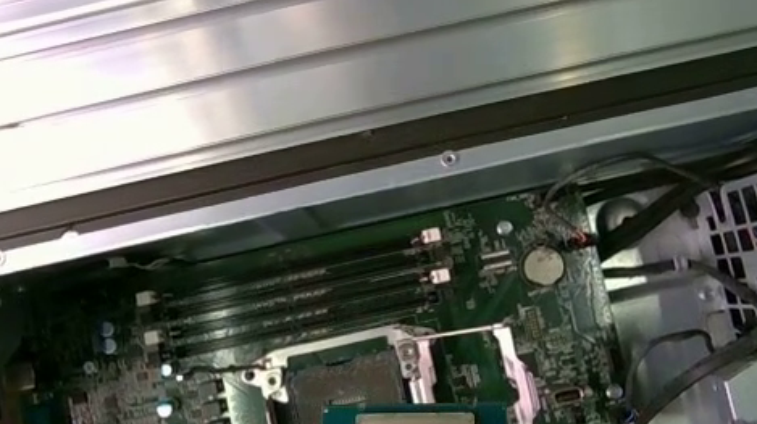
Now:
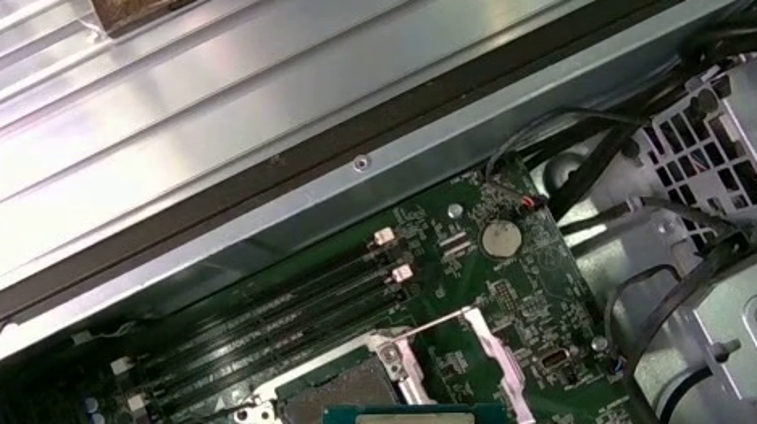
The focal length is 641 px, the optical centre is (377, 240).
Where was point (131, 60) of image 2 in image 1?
[222, 5]
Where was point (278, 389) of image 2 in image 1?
[290, 358]
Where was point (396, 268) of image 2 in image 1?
[435, 269]
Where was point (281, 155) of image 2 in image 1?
[373, 132]
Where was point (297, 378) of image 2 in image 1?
[312, 352]
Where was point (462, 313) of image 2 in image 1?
[490, 329]
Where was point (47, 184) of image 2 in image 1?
[112, 106]
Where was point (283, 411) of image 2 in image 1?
[290, 381]
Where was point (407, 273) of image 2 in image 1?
[445, 277]
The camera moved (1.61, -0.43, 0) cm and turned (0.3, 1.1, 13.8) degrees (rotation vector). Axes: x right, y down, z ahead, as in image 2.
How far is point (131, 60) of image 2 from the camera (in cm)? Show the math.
In image 1: (222, 5)
Lens distortion: small
Corrected for the turn = (222, 5) rotated by (-0.3, -1.1, -13.8) degrees = (158, 53)
Disparity in x = 158 − 131 = 27 px
Pixels from centre = 158 − 377 = -219 px
Depth = (focal length × move right − pixels from centre × move ahead) ÷ disparity = (641 × 1.61 − (-219) × 0) ÷ 27 = (1032.01 − 0) ÷ 27 = 1032.01 ÷ 27 = 38.2 cm
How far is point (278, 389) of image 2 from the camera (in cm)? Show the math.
In image 1: (290, 358)
Lens distortion: small
Corrected for the turn = (290, 358) rotated by (-0.3, -1.1, -13.8) degrees = (309, 381)
Disparity in x = 309 − 278 = 31 px
Pixels from centre = 309 − 377 = -68 px
Depth = (focal length × move right − pixels from centre × move ahead) ÷ disparity = (641 × 1.61 − (-68) × 0) ÷ 31 = (1032.01 − 0) ÷ 31 = 1032.01 ÷ 31 = 33.3 cm
